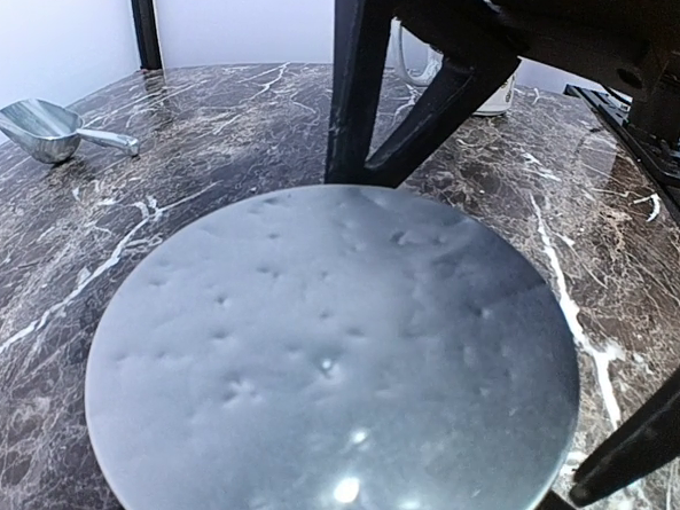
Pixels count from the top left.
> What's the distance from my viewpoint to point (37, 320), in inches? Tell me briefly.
From the viewpoint of this photo, point (37, 320) is 5.7 inches away.
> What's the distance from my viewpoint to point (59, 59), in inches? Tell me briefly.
From the viewpoint of this photo, point (59, 59) is 17.4 inches away.
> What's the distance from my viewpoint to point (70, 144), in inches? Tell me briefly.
From the viewpoint of this photo, point (70, 144) is 10.9 inches away.
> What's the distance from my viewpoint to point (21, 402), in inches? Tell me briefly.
From the viewpoint of this photo, point (21, 402) is 4.4 inches away.
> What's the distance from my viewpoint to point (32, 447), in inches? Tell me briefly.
From the viewpoint of this photo, point (32, 447) is 3.9 inches away.
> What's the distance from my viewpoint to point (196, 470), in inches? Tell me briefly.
From the viewpoint of this photo, point (196, 470) is 1.7 inches away.
